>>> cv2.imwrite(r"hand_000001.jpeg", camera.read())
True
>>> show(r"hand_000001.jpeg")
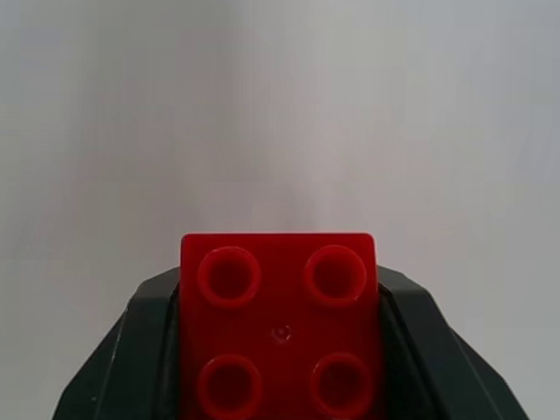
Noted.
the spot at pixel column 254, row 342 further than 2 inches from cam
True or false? True
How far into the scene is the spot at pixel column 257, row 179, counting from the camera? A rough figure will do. Close to 6 inches.
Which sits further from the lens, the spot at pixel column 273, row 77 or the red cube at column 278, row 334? Looks like the spot at pixel column 273, row 77.
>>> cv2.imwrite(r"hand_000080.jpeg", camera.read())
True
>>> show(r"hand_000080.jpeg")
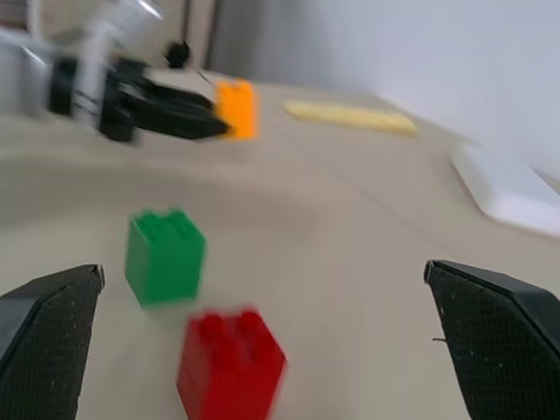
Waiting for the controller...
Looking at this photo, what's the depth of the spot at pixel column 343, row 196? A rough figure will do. The depth is 17 inches.
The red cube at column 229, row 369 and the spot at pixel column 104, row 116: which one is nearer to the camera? The red cube at column 229, row 369 is closer to the camera.
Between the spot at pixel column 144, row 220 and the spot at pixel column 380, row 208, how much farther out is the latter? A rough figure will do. That's about 8 inches.
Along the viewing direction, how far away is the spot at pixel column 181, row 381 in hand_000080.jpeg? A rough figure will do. The spot at pixel column 181, row 381 in hand_000080.jpeg sits about 8 inches away.
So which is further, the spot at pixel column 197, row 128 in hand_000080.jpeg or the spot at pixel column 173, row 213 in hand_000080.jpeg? The spot at pixel column 197, row 128 in hand_000080.jpeg is deeper.
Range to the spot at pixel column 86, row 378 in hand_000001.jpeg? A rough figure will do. Estimated at 2 inches.
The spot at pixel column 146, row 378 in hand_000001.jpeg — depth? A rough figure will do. Estimated at 2 inches.
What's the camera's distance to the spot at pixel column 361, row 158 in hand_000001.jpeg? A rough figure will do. Looks like 6 inches.
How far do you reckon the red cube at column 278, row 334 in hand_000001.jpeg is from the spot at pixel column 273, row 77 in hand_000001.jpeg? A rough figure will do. About 5 inches.
